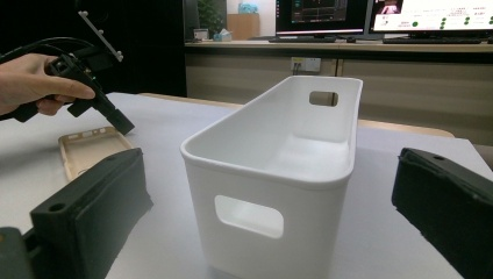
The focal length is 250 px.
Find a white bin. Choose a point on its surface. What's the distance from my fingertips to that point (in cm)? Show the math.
Where the fingertips would meet: pixel (266, 153), depth ≈ 11.2 cm
White bin: pixel (269, 159), depth ≈ 31.8 cm
Forward = object depth − fingertip depth = 31.8 − 11.2 = 20.6 cm
Right of the fingertips ≈ 2.0 cm
Down from the fingertips ≈ 2.0 cm
Straight-line distance = √(forward² + right² + down²) = √(20.6² + 2.0² + 2.0²) = 20.8 cm
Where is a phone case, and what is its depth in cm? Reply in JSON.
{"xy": [86, 147], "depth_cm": 38.5}
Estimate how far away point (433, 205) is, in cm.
7.4
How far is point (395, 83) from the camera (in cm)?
135.4
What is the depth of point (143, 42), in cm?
151.8
